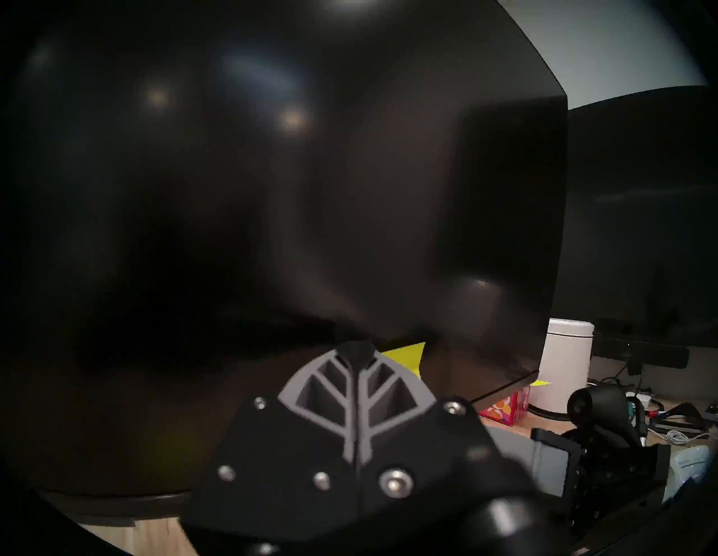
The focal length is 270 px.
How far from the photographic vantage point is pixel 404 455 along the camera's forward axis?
0.194ft

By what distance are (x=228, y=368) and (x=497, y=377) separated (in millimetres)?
209

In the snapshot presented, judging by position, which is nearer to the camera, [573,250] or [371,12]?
[371,12]

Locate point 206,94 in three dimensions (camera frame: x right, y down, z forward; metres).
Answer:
(-0.051, -0.061, 0.082)

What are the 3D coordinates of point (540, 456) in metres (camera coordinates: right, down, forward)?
(0.091, 0.089, 0.115)

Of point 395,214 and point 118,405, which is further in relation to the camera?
point 395,214

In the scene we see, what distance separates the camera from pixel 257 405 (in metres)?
0.075

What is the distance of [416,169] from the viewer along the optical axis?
140 mm

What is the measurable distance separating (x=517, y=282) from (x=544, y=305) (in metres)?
0.071

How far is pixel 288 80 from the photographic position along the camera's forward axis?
0.318 feet

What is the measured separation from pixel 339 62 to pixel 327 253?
8.3cm

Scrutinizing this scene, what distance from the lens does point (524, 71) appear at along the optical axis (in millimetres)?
191

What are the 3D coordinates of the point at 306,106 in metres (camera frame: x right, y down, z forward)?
(-0.020, -0.068, 0.103)

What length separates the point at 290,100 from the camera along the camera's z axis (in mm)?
99

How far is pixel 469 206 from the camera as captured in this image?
168 mm

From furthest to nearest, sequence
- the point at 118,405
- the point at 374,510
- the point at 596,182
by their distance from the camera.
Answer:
1. the point at 596,182
2. the point at 118,405
3. the point at 374,510

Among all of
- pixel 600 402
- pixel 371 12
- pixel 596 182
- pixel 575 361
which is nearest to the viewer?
pixel 371 12

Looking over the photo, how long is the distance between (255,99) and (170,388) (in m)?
0.107

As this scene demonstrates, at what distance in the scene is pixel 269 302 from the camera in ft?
0.342

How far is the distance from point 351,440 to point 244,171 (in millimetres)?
92

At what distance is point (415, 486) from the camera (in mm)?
52

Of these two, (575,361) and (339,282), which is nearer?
(339,282)
